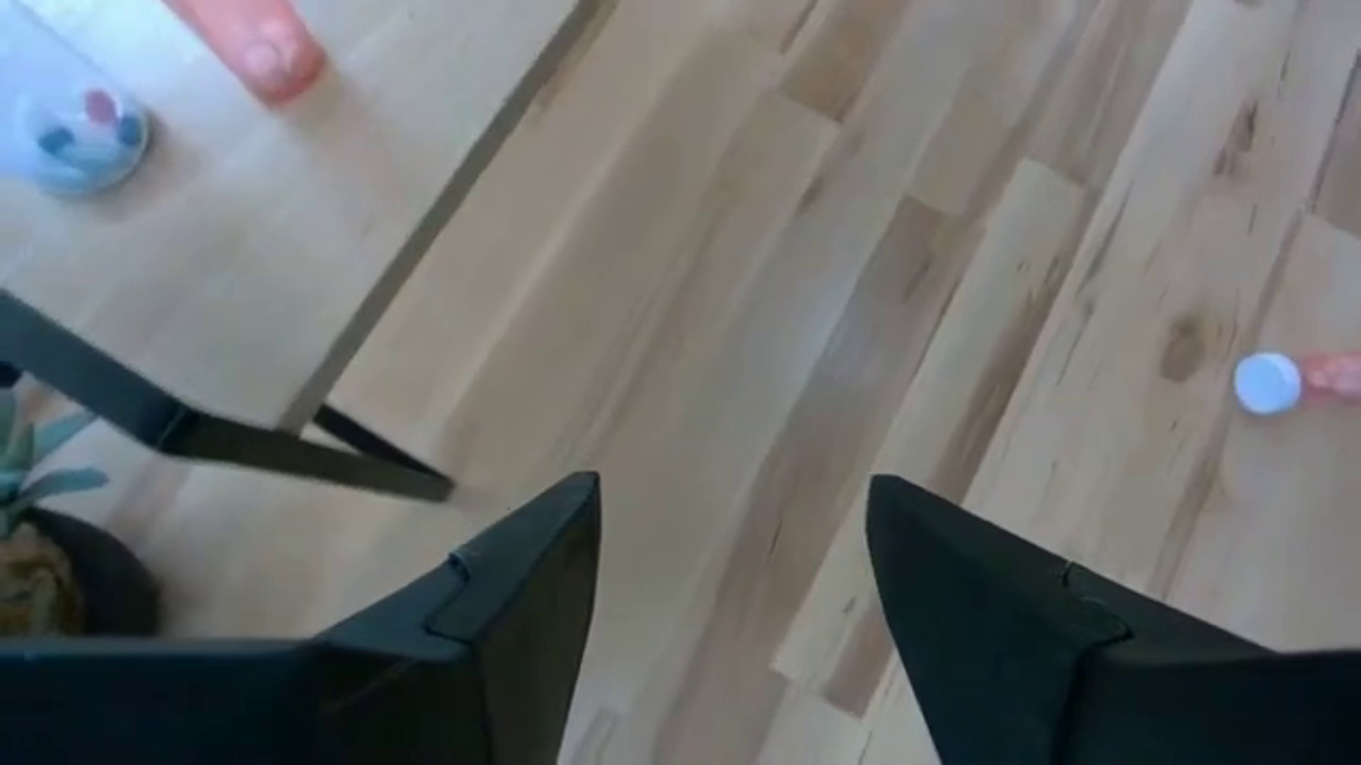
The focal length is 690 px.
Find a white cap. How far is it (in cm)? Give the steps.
Position in the image: (1268, 383)
Edges: (1268, 353), (1268, 413)
Apparent span = 413 - 353 = 60 px
Real span: about 2.7 cm
Depth = focal length * real span / apparent span = 690 * 2.7 / 60 = 31.1 cm
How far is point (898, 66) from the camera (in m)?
0.358
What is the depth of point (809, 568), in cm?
30.6
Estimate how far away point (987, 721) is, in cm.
7.3
